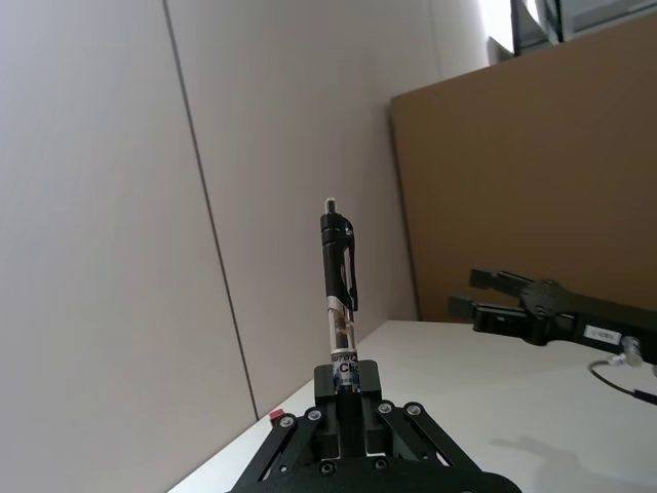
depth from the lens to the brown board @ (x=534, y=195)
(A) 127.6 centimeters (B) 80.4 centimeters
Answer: (B) 80.4 centimeters
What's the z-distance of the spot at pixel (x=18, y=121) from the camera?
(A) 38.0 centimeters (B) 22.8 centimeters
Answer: (A) 38.0 centimeters
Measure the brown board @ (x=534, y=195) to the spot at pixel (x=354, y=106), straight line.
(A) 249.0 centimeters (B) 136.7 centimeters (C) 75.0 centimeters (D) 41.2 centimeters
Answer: (D) 41.2 centimeters
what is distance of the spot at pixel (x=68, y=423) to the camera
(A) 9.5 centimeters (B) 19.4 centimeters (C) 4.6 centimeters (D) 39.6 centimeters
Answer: (D) 39.6 centimeters
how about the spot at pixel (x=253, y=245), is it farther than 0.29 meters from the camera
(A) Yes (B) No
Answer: (A) Yes
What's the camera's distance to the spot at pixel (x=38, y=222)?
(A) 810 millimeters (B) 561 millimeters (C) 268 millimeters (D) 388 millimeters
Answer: (D) 388 millimeters
